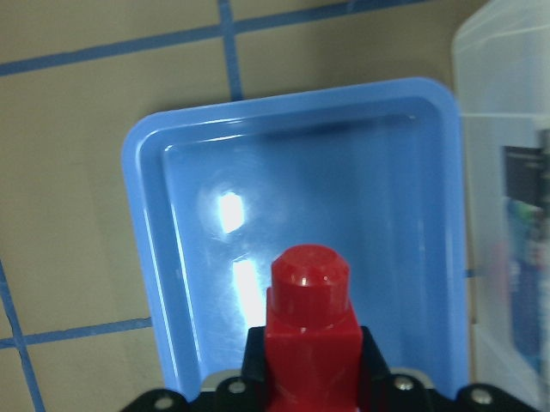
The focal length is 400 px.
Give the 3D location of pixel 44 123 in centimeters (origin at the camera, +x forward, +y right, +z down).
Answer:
(33.2, -19.4, -7.1)

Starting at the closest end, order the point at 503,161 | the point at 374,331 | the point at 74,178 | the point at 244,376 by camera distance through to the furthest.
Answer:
the point at 244,376 < the point at 503,161 < the point at 74,178 < the point at 374,331

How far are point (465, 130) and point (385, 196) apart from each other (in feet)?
0.276

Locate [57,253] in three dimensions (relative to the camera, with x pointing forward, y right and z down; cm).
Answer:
(35.3, -19.5, 4.1)

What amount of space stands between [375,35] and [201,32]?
140 millimetres

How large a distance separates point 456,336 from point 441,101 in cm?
19.8

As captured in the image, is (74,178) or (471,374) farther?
(471,374)

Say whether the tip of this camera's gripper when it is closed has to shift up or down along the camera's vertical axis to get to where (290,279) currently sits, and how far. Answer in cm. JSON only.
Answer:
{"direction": "up", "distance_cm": 3.4}

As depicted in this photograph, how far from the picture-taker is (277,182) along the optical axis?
0.340 meters

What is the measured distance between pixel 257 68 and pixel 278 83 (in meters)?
0.021

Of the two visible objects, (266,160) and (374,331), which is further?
(374,331)

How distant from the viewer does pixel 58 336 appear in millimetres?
368

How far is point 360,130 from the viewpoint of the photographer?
332 mm

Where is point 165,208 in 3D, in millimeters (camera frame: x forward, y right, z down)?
(338, -95, 0)

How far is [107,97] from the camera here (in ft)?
1.077

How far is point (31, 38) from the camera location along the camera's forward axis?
320 millimetres

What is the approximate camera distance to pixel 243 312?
0.363 metres

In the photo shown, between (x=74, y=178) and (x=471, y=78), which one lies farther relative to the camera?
(x=74, y=178)

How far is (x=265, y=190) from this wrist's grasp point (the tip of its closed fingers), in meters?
0.196

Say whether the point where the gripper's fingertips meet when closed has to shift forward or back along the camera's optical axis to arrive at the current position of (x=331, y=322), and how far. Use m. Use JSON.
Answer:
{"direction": "back", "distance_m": 0.030}

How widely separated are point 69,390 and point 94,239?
154 mm

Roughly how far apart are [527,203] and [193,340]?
29.0 centimetres

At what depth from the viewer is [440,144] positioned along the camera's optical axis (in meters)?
0.319

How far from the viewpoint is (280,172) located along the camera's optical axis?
33.9 cm

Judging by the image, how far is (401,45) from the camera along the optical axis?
0.322m

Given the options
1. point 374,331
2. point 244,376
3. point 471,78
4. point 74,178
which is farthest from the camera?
point 374,331

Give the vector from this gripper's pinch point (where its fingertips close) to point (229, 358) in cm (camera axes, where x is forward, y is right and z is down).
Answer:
(21.1, -5.7, 8.3)
